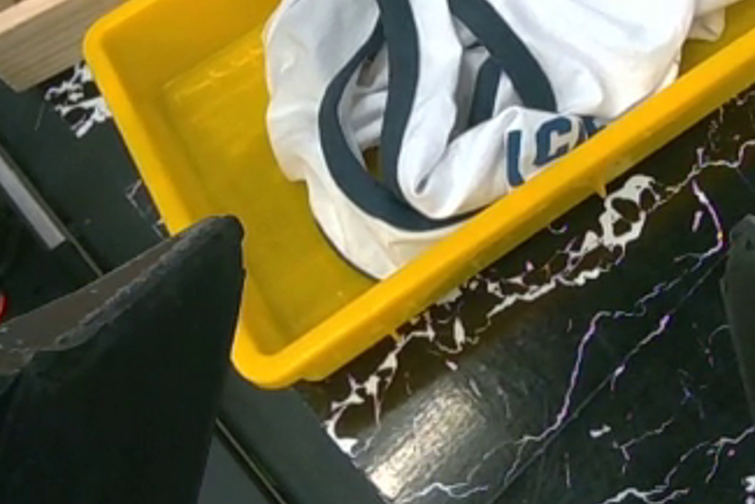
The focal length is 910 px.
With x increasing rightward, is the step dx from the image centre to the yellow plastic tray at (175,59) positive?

no

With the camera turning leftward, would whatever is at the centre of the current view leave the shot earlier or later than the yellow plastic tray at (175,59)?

earlier

